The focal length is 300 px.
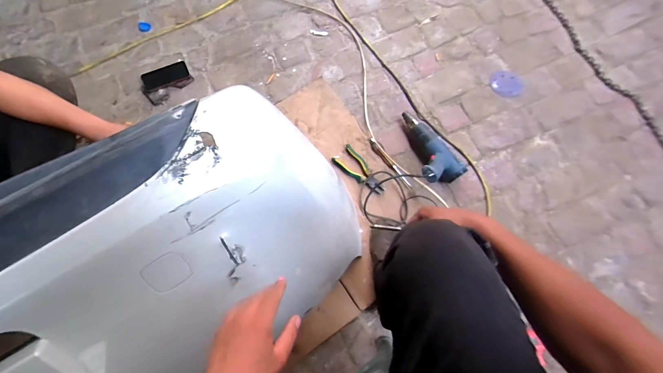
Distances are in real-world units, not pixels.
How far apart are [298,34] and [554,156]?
3.408ft

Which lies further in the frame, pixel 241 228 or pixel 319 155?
pixel 319 155

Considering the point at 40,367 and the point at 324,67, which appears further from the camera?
the point at 324,67

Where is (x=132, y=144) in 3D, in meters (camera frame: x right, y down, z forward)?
(-0.298, -0.063, 0.450)

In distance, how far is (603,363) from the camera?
1.119ft

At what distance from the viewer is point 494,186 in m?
1.012

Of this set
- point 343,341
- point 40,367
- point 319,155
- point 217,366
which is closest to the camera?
point 217,366

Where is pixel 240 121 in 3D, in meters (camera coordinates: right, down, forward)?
(-0.164, -0.117, 0.543)

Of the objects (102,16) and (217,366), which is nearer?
(217,366)

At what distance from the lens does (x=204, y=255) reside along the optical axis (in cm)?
51.5

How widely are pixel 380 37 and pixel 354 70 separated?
17.9 cm

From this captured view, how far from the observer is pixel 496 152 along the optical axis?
1080mm

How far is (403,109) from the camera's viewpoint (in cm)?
106.4

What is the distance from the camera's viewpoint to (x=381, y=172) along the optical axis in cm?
97.6

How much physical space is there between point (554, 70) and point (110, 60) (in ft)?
5.682

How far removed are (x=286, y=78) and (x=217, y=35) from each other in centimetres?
31.5

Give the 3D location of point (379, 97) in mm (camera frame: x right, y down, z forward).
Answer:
(171, -322, 1086)

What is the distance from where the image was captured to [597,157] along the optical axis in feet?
3.570

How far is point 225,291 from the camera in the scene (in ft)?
1.819

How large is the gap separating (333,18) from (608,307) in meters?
1.159

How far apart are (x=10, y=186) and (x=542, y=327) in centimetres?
84.4

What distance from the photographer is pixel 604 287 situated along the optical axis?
937 millimetres

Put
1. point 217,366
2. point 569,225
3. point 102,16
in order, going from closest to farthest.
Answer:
point 217,366, point 569,225, point 102,16
